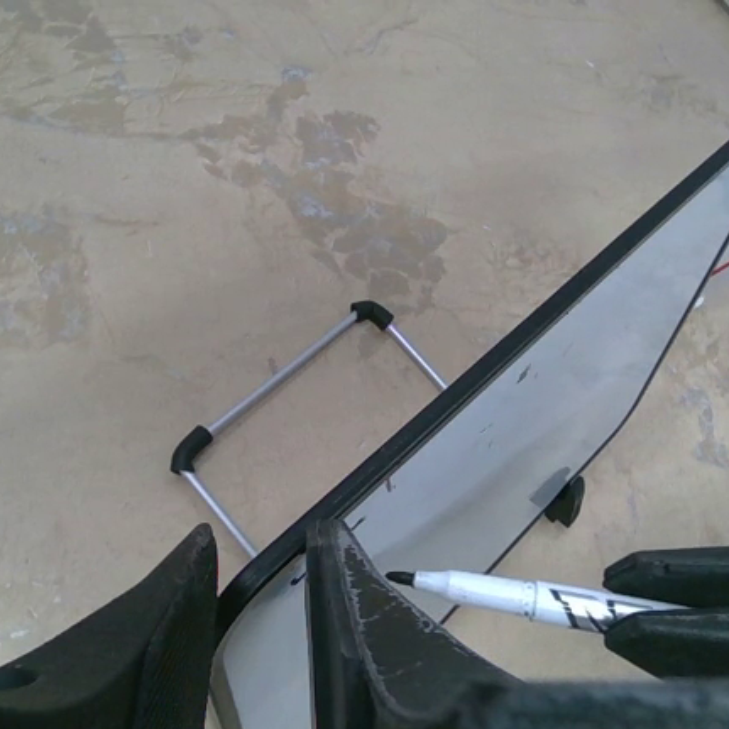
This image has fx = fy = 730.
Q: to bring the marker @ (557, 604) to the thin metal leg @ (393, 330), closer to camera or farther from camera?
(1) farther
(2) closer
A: 1
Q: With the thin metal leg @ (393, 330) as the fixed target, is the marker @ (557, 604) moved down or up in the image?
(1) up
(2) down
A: 1
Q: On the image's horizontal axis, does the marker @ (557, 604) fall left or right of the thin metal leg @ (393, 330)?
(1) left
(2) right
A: 2
